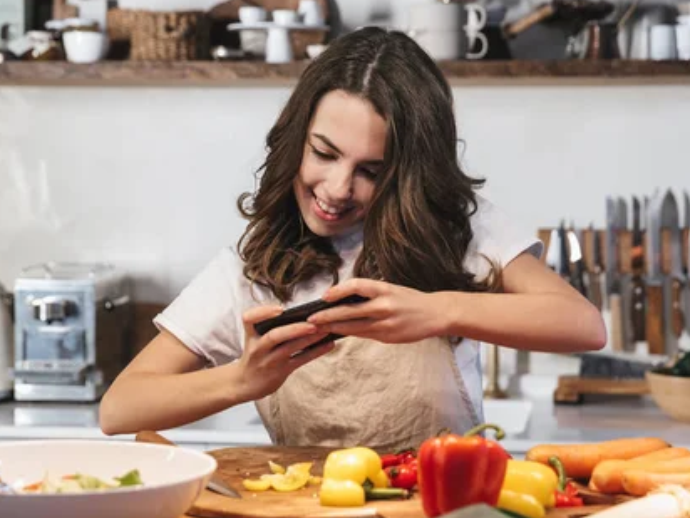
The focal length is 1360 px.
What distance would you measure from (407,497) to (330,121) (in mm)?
726

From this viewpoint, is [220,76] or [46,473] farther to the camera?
[220,76]

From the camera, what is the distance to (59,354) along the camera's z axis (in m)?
3.54

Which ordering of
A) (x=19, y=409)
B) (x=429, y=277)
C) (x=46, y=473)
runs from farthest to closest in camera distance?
(x=19, y=409)
(x=429, y=277)
(x=46, y=473)

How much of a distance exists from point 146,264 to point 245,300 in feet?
5.19

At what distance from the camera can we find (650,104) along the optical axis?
3.72m

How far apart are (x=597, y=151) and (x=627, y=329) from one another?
49cm

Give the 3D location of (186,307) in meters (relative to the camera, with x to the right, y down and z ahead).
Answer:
(-0.27, 0.08, 2.36)

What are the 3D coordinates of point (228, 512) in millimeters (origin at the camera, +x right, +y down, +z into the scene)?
(-140, 303, 1631)

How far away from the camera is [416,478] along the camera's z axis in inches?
69.5

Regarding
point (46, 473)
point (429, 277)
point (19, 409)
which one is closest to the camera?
point (46, 473)

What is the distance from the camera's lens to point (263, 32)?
3683 millimetres

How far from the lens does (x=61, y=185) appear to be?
12.9ft

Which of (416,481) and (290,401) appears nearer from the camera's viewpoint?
(416,481)

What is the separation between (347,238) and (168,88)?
1597 millimetres

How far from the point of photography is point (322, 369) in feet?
7.83

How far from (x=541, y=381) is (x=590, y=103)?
774mm

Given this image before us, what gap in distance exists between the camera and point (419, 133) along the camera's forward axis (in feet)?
7.26

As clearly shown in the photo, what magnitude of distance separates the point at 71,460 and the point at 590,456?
69cm

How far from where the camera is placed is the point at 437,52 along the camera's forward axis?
3560 mm

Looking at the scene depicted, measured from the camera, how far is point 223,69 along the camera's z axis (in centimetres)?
362

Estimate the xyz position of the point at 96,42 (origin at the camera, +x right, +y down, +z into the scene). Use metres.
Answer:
(-0.67, -0.58, 3.68)

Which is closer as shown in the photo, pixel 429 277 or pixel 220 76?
pixel 429 277
